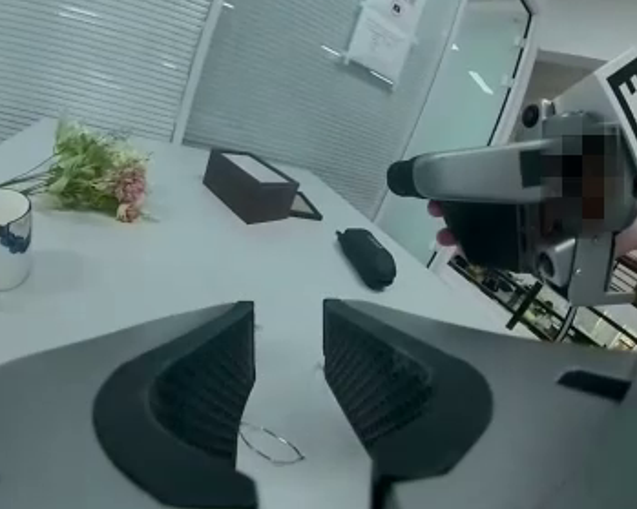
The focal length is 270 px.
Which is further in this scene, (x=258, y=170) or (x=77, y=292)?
(x=258, y=170)

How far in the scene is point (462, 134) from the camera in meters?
1.63

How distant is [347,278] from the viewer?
0.54 meters

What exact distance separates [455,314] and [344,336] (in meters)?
0.53

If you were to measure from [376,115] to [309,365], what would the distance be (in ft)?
3.73

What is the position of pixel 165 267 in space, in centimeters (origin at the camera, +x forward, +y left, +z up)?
(36.6, 21.5, -2.7)

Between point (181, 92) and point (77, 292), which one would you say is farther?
point (181, 92)

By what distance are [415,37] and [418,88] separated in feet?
0.83

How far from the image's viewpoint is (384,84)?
41.67 inches

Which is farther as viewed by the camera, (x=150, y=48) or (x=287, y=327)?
(x=150, y=48)

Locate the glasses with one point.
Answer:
[274, 447]

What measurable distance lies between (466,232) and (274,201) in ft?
1.45

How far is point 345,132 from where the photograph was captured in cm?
111.5

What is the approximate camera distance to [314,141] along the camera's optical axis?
106.8cm

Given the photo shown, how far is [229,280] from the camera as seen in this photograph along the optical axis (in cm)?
40.4

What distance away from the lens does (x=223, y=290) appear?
0.38 metres

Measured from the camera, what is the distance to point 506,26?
1320 millimetres

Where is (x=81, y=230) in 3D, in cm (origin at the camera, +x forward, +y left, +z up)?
(33.0, 34.9, 1.3)
